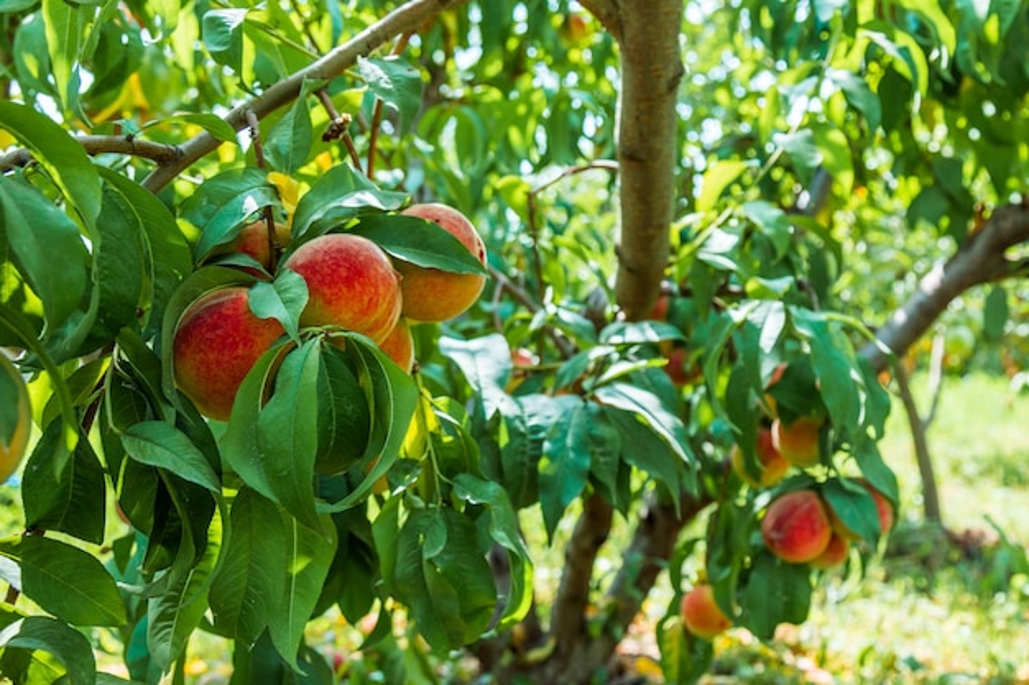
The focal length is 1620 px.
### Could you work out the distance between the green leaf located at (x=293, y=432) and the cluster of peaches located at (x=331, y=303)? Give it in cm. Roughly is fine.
9 cm.

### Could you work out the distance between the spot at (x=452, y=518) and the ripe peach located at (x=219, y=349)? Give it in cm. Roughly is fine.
25 cm.

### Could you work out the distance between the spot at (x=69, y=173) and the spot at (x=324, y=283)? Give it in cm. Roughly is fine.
15 cm.

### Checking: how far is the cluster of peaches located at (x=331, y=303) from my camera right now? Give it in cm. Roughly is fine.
86 cm.

